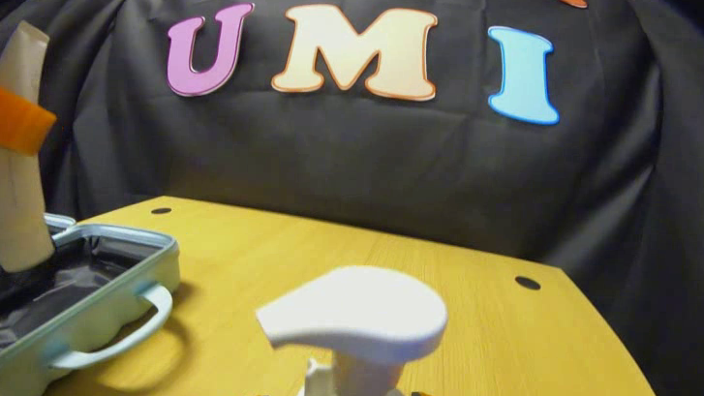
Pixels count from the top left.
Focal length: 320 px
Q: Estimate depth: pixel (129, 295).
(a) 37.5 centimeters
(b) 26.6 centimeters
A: b
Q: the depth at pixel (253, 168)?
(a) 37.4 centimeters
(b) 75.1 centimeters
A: b
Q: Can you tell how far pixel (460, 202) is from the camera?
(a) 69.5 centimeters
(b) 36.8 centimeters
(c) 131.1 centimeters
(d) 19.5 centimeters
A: a
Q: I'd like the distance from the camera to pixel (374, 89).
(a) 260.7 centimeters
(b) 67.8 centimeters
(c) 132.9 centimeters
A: b
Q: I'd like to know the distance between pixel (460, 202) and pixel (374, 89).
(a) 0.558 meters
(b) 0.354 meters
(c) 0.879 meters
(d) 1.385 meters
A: b
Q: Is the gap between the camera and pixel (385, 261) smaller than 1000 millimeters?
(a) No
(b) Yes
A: b
